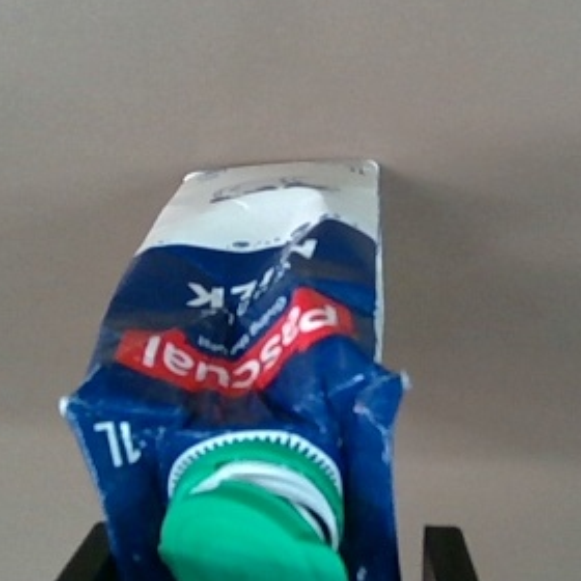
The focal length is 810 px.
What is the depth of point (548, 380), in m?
0.335
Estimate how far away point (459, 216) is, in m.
0.313
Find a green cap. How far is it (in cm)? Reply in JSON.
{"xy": [252, 530], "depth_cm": 13.3}
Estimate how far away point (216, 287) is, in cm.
18.4
